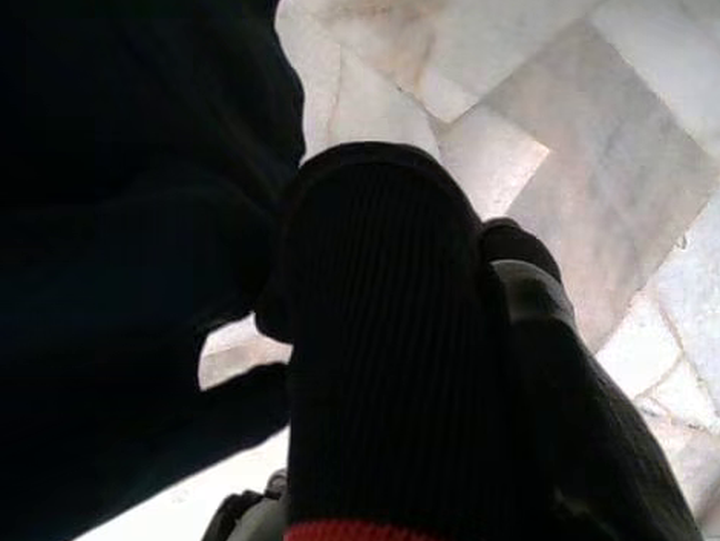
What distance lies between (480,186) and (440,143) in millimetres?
62

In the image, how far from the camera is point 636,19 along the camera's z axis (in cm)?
64.1

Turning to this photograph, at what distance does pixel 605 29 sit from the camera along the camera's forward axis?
0.643 metres

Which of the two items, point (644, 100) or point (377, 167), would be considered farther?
point (644, 100)

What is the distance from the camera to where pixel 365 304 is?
6.1 cm

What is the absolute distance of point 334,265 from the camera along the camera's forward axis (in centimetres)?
6.6

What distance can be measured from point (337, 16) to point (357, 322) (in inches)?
25.67

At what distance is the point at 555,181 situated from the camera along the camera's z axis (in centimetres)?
66.1

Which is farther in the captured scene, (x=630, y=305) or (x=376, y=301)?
(x=630, y=305)

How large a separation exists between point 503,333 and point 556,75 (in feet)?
2.135

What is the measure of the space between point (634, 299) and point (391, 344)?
2.227 feet

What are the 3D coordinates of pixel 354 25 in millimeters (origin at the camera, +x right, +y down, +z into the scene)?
(-6, -256, 653)

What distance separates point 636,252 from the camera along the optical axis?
2.177 feet

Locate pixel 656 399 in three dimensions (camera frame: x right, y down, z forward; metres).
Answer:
(0.329, 0.143, 0.673)

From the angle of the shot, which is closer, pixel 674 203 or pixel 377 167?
pixel 377 167

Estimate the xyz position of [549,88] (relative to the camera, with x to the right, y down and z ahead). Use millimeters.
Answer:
(200, -193, 651)

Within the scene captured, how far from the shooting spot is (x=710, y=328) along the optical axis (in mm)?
664

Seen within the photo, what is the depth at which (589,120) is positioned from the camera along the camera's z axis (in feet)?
2.143

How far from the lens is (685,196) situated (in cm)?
65.7

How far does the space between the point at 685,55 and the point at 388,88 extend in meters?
0.317

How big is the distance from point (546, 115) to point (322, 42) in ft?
0.814
